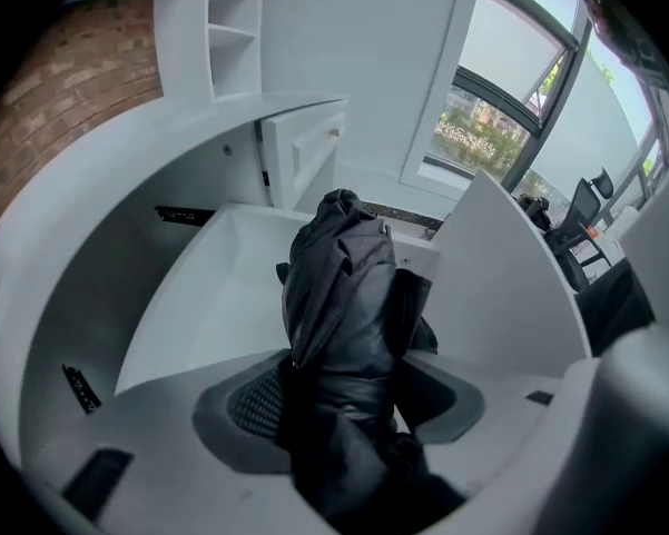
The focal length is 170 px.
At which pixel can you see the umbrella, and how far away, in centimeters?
[342,291], 8.5 centimeters

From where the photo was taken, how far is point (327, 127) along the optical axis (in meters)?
0.338

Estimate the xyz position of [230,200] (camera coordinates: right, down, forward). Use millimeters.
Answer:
(-160, -103, 228)

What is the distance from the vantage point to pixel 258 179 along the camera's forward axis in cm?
19.7

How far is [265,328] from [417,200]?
1261 millimetres

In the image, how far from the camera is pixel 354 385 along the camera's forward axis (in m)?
0.074

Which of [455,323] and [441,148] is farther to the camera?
[441,148]

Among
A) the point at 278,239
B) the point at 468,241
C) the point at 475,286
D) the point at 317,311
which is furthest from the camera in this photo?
the point at 278,239

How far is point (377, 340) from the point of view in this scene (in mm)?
81

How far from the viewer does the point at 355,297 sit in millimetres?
84

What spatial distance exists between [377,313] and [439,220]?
1.401 meters

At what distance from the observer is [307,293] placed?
9.1 centimetres

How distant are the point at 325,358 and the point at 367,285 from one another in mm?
45

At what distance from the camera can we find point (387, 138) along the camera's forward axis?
2.635 feet

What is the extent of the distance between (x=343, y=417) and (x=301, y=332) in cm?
5.1

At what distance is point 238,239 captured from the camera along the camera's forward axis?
0.240 meters

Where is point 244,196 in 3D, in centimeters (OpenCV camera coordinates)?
(-13.1, -10.3, 21.7)

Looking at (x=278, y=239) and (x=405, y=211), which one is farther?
(x=405, y=211)
